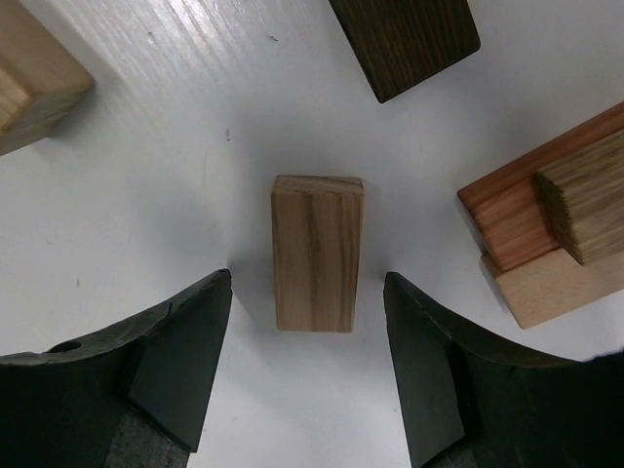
Would a right-to-left scan of this photo reach the mid-brown rectangular wooden brick seen at (503, 204) before the brown wood block seen at (317, 210)? Return JSON.
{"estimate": "yes"}
Which way could the mid-brown rectangular wooden brick seen at (503, 204) slide in the image and risk hitting the brown wood block seen at (317, 210), left or right? Return JSON.
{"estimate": "left"}
